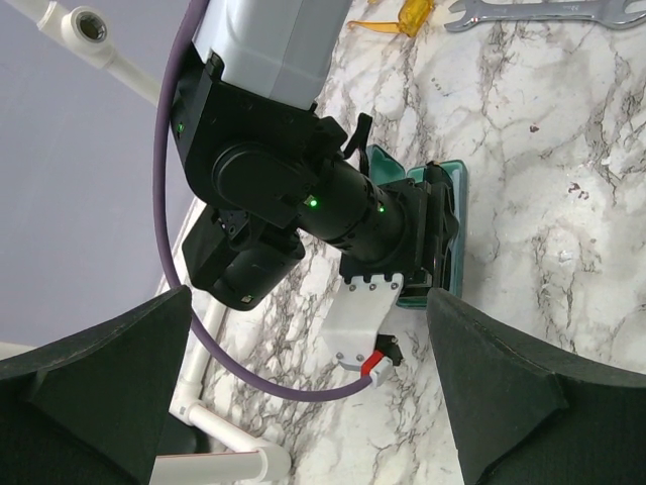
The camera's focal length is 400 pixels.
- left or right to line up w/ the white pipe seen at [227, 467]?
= left
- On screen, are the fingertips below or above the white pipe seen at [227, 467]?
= above
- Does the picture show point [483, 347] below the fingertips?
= yes
